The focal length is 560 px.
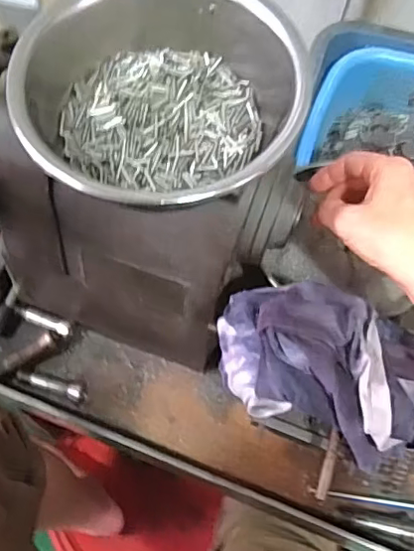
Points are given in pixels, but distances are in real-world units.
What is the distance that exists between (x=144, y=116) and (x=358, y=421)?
25.0 centimetres

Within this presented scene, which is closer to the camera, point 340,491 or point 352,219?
point 352,219

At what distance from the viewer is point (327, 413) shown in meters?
0.384

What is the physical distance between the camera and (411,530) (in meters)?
0.554

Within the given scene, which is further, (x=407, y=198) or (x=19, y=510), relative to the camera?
(x=19, y=510)

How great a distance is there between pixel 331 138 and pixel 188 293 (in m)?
0.320

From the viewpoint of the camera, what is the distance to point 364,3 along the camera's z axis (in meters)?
0.753

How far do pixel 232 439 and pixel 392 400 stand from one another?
257 millimetres

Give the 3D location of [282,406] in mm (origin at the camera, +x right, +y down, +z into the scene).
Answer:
(53, 93, 402)

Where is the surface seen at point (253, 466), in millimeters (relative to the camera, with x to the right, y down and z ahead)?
(47, 197, 582)

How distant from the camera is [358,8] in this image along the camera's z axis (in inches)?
29.97

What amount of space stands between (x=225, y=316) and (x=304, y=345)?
0.234 feet

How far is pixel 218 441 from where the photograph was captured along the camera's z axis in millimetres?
587

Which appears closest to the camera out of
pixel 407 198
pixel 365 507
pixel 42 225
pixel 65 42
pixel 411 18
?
pixel 407 198

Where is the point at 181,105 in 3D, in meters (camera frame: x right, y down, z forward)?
(-0.019, -0.118, 0.393)

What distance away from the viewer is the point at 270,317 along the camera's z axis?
37.9 cm

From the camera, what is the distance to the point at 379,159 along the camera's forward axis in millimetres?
389

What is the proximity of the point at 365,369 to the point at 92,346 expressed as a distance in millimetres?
346

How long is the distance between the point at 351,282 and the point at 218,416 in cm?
21.7

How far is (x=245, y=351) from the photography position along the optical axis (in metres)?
0.411

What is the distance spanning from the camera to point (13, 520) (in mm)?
461

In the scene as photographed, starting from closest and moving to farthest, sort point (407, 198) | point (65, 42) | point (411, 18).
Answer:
point (407, 198) → point (65, 42) → point (411, 18)
